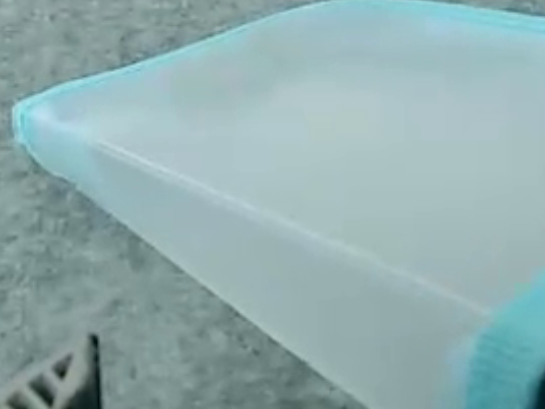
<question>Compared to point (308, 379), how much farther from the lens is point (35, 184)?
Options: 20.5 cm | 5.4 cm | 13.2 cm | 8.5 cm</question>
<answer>5.4 cm</answer>
